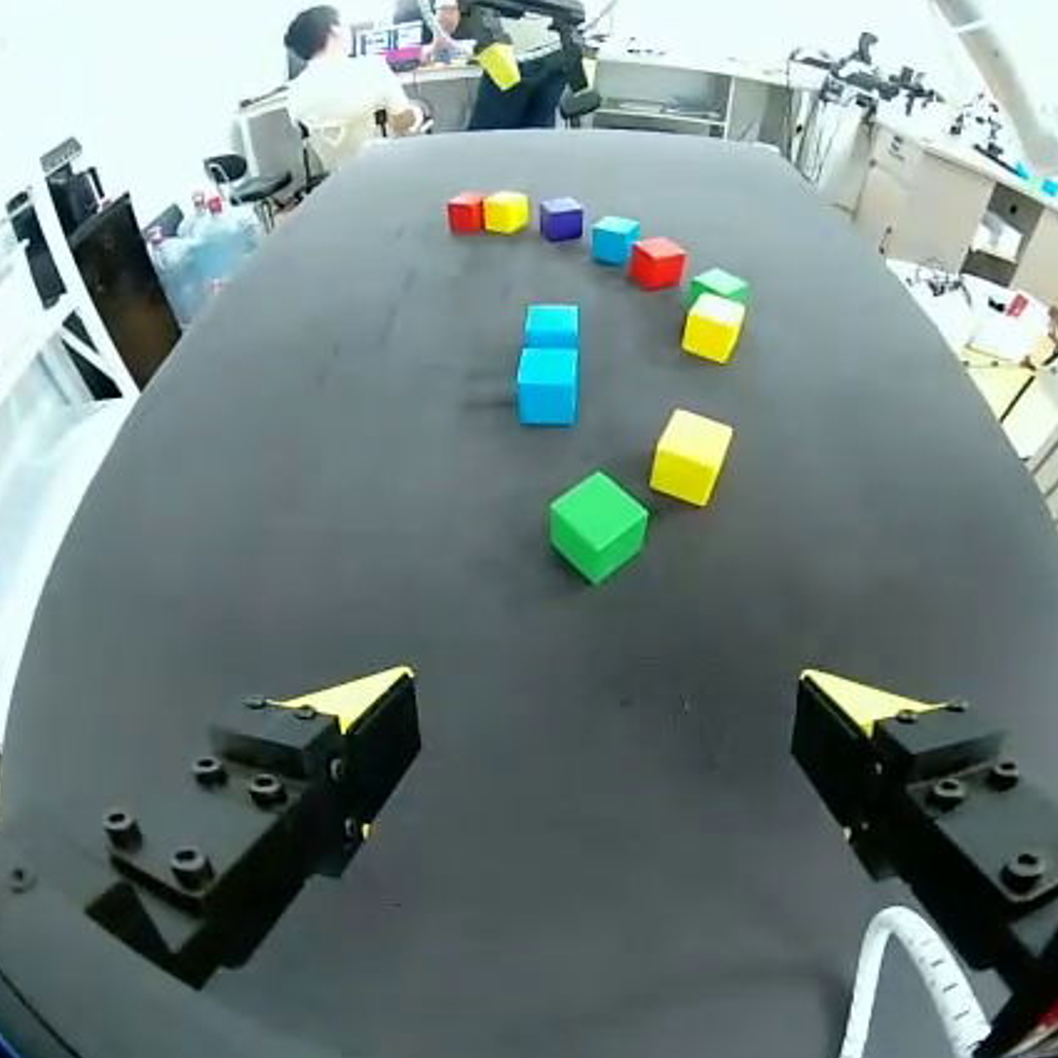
<question>Suppose you skip the yellow cube at column 693, row 444 except when it is nearer the camera than the red cube at column 660, row 257. Do you skip the yellow cube at column 693, row 444?</question>
<answer>no</answer>
<question>Suppose the image is cut in two down the middle and only the right piece is saved. Is the yellow cube at column 693, row 444 in the saved piece?</question>
<answer>yes</answer>
